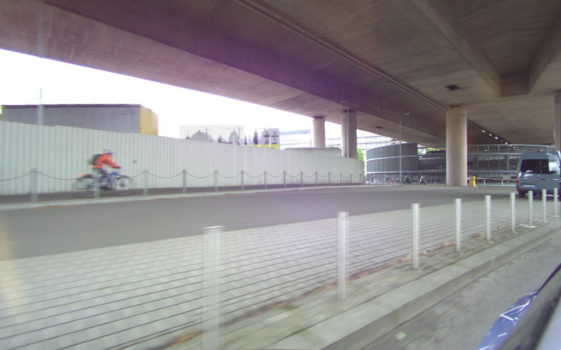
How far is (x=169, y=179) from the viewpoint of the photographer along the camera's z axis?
14611 millimetres

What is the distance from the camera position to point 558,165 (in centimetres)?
1519

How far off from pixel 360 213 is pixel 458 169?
29.3 metres

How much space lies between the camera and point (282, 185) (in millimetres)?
17962

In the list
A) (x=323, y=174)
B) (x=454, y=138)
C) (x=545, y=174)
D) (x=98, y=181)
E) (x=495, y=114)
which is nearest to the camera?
(x=98, y=181)

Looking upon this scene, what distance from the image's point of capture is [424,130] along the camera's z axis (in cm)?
5109

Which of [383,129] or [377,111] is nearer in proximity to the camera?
[377,111]

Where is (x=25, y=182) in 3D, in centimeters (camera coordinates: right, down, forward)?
(-911, 39, 1054)

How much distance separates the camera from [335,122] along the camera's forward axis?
43997 millimetres

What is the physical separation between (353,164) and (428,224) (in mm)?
22977

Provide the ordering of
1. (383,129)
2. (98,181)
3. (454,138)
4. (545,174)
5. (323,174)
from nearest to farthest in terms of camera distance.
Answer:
(98,181) → (545,174) → (323,174) → (454,138) → (383,129)

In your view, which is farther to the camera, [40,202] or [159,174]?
[159,174]

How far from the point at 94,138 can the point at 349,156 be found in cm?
2300

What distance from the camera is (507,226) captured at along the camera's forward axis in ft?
25.0

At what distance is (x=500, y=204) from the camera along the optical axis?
12342 millimetres

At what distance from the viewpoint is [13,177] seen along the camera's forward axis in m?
10.3

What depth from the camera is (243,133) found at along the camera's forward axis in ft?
75.6

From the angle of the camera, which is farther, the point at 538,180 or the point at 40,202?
the point at 538,180

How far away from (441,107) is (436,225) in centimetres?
4478

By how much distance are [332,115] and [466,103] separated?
51.3 ft

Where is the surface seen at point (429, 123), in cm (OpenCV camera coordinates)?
(2714, -828, 5166)

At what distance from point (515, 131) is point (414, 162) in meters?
19.2

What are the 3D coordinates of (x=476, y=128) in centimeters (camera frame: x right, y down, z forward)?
(4347, -896, 6297)
